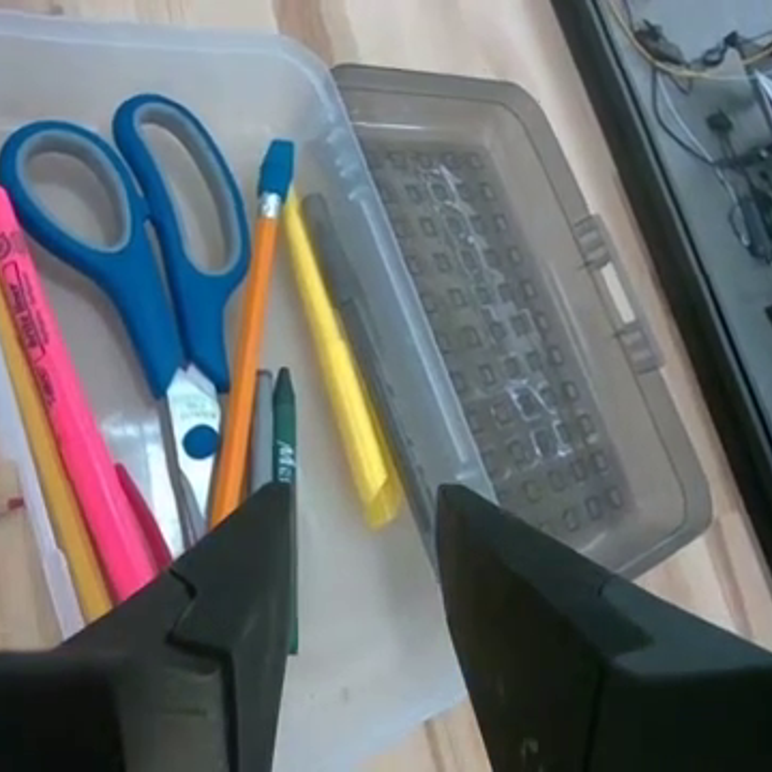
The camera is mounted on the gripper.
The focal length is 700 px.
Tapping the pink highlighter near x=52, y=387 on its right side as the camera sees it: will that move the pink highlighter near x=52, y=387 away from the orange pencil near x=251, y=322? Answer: yes
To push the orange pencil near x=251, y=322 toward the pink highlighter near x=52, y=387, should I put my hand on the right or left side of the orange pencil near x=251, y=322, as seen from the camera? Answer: right
